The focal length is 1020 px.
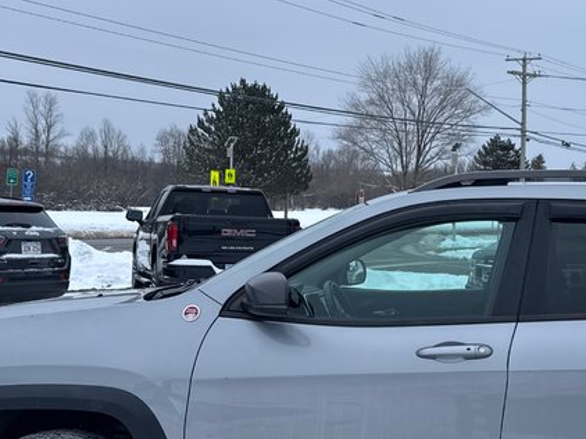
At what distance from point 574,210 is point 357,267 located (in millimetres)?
854

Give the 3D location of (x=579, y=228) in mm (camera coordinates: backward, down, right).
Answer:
(-3665, 35, 1061)

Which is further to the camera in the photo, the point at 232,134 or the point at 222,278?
the point at 232,134

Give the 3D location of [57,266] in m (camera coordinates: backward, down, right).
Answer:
(-13.88, 0.60, -3.00)

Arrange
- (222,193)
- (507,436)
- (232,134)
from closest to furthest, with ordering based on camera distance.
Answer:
1. (507,436)
2. (222,193)
3. (232,134)

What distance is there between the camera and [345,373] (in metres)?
3.58

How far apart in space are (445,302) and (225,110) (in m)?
64.0

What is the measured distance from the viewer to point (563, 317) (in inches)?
139

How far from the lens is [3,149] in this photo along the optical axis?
77.0m

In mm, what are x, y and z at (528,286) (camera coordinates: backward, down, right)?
(-3601, 246, 849)

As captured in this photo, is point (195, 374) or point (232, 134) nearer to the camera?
point (195, 374)

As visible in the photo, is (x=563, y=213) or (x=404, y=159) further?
(x=404, y=159)

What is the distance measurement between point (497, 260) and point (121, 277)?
63.1 ft

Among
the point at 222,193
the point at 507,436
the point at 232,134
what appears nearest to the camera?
the point at 507,436

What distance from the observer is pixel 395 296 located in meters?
3.80

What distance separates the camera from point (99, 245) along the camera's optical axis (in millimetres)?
41169

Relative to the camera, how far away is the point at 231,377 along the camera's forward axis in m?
3.67

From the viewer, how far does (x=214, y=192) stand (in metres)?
15.8

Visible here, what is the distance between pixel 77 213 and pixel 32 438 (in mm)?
66282

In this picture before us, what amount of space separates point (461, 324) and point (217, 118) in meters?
65.4

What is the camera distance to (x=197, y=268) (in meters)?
5.97

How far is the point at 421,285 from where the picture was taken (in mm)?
3767

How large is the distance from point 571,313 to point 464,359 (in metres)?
0.43
